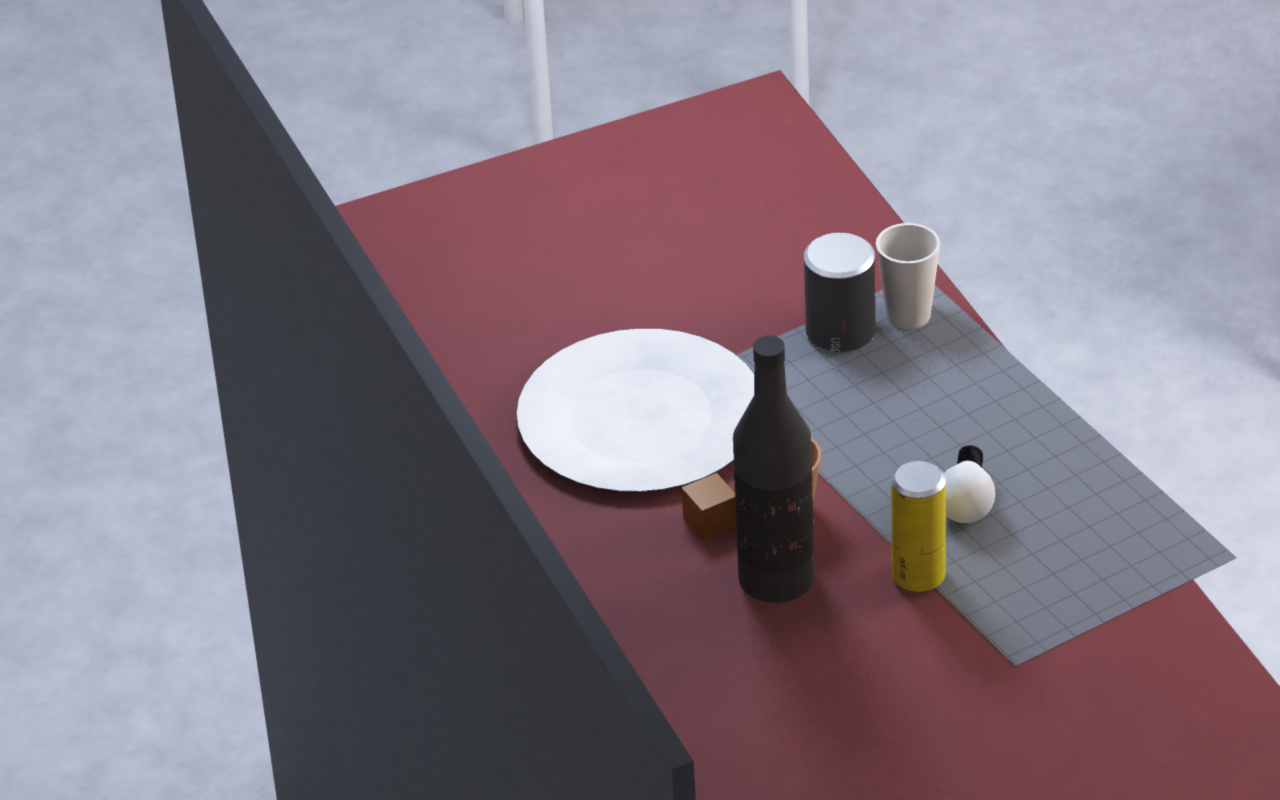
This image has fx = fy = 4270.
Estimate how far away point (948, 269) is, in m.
6.060
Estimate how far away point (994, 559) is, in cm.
426.0
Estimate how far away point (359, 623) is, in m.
4.513
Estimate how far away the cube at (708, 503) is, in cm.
427.0
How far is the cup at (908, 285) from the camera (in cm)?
451.4
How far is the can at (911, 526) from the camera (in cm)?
419.1
